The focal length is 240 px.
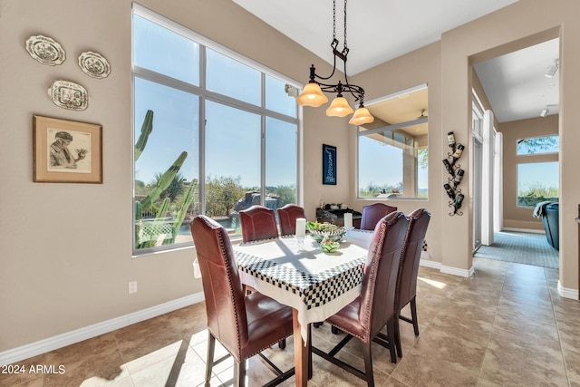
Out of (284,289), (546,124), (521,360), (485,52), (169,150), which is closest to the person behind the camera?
(284,289)

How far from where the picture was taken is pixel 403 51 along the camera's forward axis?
4.18 m

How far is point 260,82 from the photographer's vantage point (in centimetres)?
363

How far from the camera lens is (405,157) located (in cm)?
444

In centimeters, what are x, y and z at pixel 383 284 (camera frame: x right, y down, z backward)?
(59, 57, -153)

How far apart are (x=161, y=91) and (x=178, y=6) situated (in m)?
0.96

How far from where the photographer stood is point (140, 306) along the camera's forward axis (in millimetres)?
2393

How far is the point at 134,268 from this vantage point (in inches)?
93.0

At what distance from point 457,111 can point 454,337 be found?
3051 mm

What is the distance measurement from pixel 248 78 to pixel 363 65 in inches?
97.0

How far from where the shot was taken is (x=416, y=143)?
429 cm

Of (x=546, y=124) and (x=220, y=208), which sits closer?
(x=220, y=208)

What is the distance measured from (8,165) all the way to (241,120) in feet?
7.46

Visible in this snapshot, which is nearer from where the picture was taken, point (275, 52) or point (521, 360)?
point (521, 360)

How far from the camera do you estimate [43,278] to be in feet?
6.33

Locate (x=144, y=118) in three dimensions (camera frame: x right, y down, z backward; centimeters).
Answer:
(-151, -78, -253)

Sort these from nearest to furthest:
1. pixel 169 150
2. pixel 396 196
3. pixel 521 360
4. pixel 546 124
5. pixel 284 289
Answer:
pixel 284 289, pixel 521 360, pixel 169 150, pixel 396 196, pixel 546 124

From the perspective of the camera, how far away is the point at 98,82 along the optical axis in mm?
2172

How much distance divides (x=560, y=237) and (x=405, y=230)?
286 cm

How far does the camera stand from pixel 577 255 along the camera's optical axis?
277 cm

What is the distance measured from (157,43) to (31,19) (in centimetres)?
98

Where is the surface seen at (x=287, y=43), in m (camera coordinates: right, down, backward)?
(-0.04, -2.37, -3.87)

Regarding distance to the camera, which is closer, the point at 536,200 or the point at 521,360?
the point at 521,360
